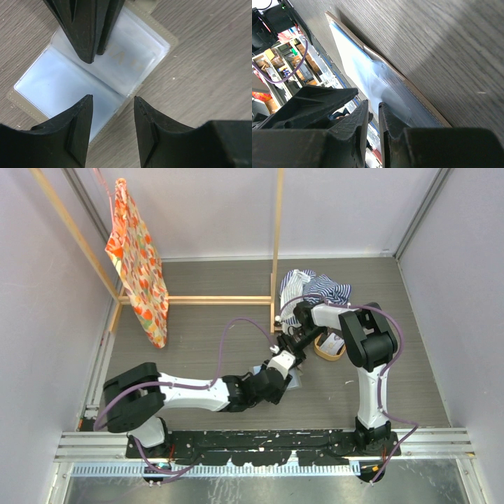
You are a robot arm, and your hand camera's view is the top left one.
Question: Left or right of the claw is the spread card holder at (55, 84)?
Answer: left

Question: Tell me the distance from the viewpoint to the spread card holder at (55, 84). (Unit: mm)
Answer: 159

